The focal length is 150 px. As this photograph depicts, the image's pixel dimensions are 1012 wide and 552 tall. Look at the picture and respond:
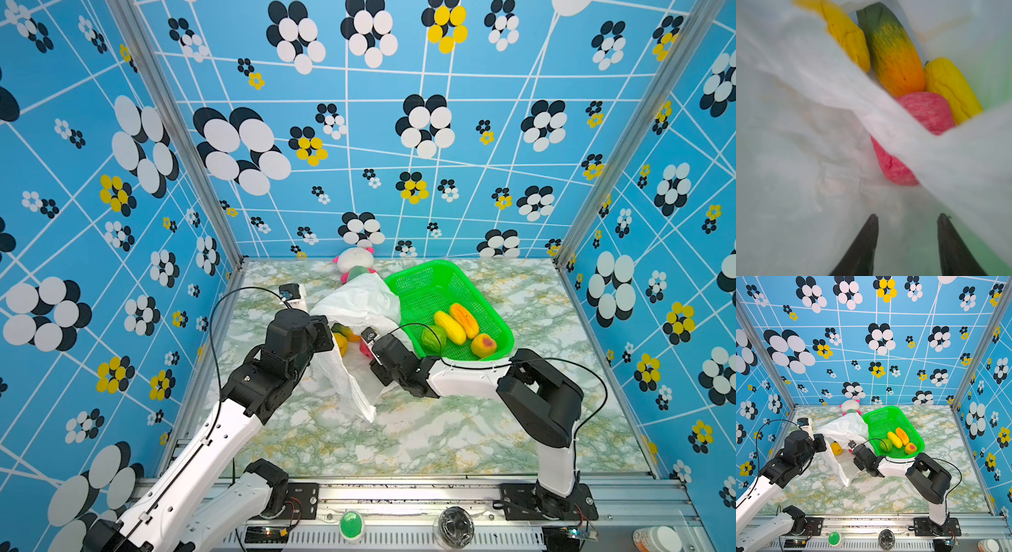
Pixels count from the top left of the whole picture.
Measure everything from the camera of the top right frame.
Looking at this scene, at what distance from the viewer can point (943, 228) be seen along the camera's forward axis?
0.075 metres

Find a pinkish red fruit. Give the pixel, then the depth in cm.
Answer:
(925,112), 10.8 cm

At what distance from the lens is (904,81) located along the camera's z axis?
0.134 meters

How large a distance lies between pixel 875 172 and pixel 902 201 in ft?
0.119

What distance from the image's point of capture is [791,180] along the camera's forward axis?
0.150 meters

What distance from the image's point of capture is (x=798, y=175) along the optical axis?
15.2cm

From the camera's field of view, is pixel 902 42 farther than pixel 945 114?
Yes

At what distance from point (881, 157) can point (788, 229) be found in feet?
0.299

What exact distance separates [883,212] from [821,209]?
0.170 ft

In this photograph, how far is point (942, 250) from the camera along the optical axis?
0.250ft

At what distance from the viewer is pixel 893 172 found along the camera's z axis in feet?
0.366

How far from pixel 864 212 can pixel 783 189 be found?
0.227 ft

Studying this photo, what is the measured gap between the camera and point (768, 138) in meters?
0.162

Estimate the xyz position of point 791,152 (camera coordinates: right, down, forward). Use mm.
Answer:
(-71, 12, 158)

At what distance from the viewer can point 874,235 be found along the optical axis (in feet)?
0.288

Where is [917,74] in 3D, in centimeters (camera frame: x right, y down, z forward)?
(4.0, -5.5, 13.4)

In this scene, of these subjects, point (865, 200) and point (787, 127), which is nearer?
point (865, 200)
